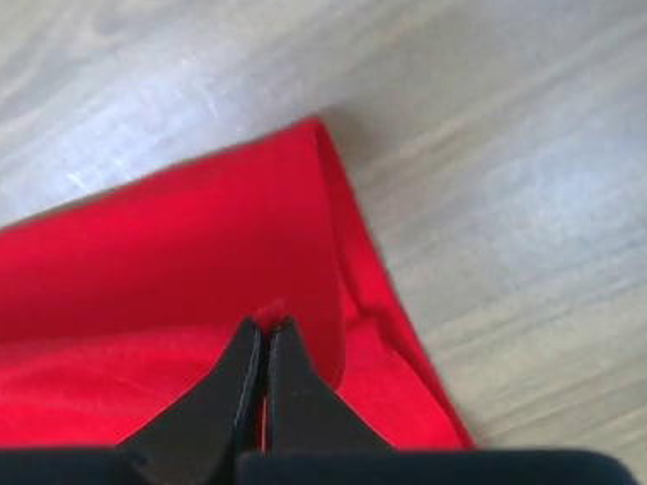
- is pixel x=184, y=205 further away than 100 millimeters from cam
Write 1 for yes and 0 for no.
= 1
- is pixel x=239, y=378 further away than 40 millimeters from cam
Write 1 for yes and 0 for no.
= 1
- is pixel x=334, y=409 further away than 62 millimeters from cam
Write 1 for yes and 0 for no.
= 1
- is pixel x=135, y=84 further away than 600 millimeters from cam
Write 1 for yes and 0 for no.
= 0
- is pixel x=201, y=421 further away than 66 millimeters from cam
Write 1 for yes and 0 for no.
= 1
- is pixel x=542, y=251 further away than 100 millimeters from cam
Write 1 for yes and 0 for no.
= 1
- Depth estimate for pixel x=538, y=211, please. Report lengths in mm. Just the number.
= 229
